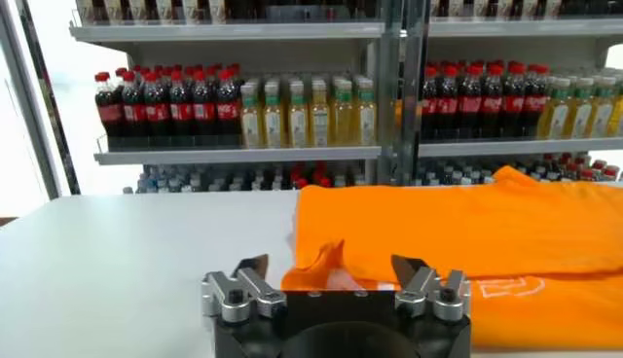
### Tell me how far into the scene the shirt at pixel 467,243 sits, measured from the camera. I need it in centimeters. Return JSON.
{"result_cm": 34.8}

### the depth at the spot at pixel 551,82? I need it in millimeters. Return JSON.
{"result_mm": 1016}

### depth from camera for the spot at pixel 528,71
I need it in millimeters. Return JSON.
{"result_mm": 1022}

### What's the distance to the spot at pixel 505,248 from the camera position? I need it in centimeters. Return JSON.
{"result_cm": 33.9}

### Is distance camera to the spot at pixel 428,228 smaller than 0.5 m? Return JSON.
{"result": true}

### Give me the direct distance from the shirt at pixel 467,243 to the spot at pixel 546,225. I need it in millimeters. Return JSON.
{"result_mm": 120}

